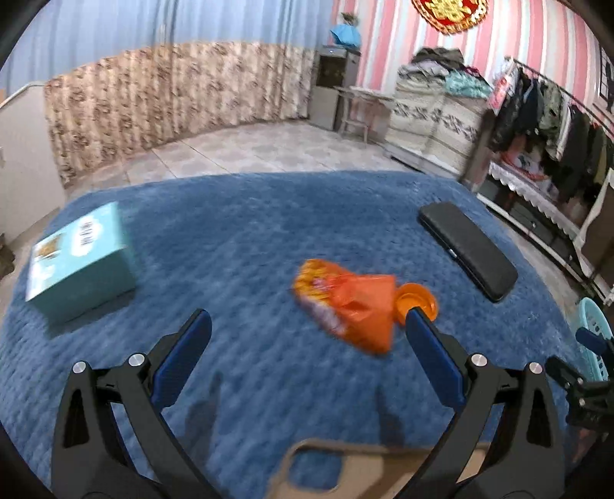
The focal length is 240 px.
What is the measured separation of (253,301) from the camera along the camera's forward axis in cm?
17.5

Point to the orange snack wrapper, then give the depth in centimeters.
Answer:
(345, 303), 16.3 centimeters

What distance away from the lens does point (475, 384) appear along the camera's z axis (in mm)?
49

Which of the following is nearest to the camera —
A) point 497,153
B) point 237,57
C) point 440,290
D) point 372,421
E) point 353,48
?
point 372,421

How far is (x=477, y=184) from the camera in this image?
1676mm

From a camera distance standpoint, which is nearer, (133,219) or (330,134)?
(133,219)

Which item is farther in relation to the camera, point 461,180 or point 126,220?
point 461,180

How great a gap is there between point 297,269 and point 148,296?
0.130 metres

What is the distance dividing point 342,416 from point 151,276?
0.183 metres

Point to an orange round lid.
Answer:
(416, 301)

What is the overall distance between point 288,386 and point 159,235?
0.183 m

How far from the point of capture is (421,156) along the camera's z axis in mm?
1760

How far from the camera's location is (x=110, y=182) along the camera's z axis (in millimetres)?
1237

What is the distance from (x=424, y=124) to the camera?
1605mm

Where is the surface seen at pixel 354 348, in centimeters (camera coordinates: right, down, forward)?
(3.4, 7.4, 15.6)

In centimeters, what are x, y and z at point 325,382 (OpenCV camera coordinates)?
(1.2, 8.9, 13.6)

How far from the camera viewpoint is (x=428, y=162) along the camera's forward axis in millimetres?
1748

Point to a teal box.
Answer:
[82, 264]

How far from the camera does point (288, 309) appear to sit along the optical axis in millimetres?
174

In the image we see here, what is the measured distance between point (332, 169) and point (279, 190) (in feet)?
4.798
